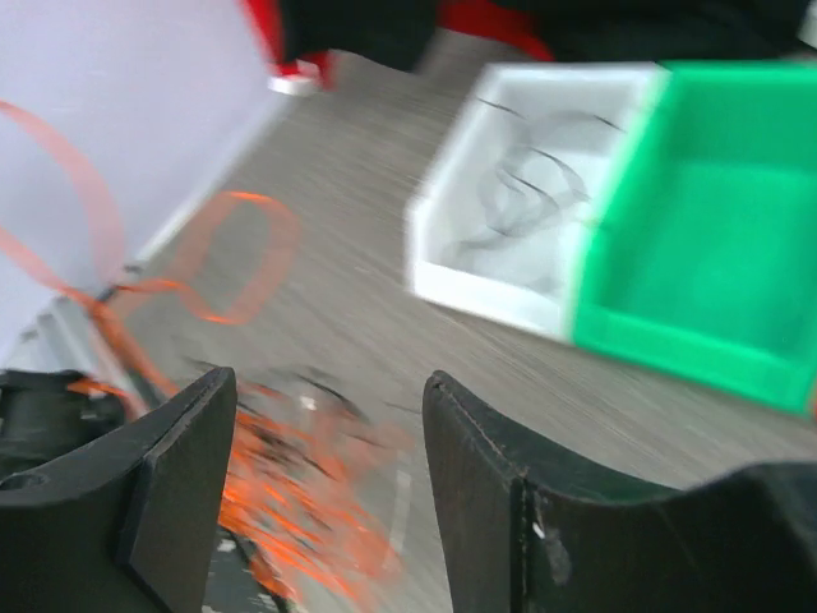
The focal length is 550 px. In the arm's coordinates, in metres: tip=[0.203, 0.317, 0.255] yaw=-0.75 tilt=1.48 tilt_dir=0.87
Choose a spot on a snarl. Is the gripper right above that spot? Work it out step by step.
Snarl: pixel (313, 511)
Spot straight below the gripper: (519, 544)
Offset right in the picture ~ -0.143 m
Offset up in the picture ~ 0.036 m
Picture right, in the arm's axes = (cos(yaw), sin(yaw)) = (cos(-0.75), sin(-0.75)) = (0.732, -0.682)
Picture up, in the arm's axes = (-sin(yaw), cos(yaw)) = (0.682, 0.732)
Move = offset right * picture right + offset up * picture up = -0.143 * (0.732, -0.682) + 0.036 * (0.682, 0.732) = (-0.080, 0.124) m
Goal = tip + move = (0.203, 0.317) + (-0.080, 0.124) = (0.123, 0.441) m
Distance to move = sqrt((-0.080)**2 + 0.124**2) = 0.148 m
Lined up (within 0.02 m)? 0.148 >= 0.02, so no
